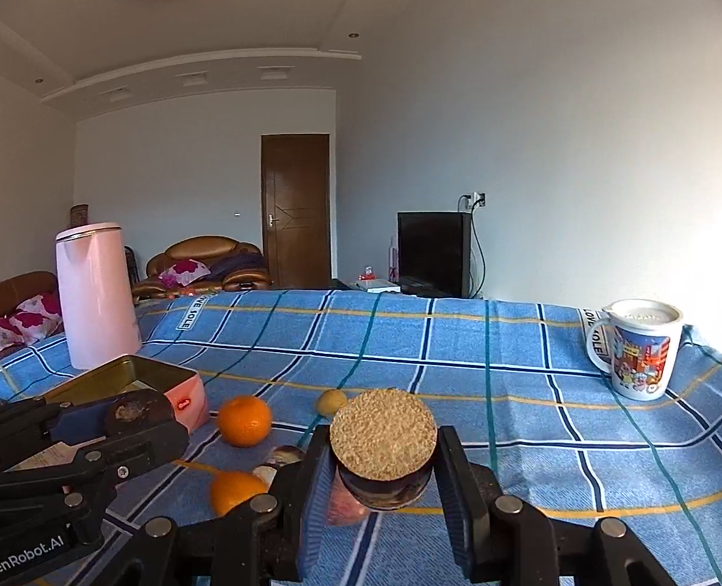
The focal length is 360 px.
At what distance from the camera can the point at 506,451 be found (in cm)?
23.8

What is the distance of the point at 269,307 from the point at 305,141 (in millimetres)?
4291

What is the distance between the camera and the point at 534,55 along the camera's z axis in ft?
3.833

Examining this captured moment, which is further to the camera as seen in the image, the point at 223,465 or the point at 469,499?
the point at 223,465

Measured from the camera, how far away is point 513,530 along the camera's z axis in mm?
59

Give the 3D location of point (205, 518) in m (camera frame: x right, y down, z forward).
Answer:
(-0.104, 0.140, 0.180)

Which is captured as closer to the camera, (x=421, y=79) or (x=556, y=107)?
(x=556, y=107)

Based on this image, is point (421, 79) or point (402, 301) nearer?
point (402, 301)

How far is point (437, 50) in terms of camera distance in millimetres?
1888

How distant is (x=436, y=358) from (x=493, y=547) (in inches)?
14.38

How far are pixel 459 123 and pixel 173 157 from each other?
11.448 ft

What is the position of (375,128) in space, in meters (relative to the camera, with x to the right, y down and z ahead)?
(0.115, -1.511, 3.018)

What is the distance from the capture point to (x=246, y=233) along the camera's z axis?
4.228 meters

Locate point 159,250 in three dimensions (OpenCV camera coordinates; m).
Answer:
(-2.450, -0.585, 3.846)

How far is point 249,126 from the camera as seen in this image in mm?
3976

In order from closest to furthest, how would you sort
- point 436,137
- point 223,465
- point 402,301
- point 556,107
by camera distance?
point 223,465
point 402,301
point 556,107
point 436,137

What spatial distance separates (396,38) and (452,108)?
1.214 metres

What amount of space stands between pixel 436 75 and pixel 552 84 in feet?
3.392

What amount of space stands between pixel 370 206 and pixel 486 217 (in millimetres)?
1745

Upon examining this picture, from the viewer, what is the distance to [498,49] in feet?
4.489

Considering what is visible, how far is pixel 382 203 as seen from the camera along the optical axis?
9.870 ft

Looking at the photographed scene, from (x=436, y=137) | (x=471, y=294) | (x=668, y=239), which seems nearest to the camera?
(x=668, y=239)

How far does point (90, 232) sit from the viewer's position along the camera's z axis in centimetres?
40.8
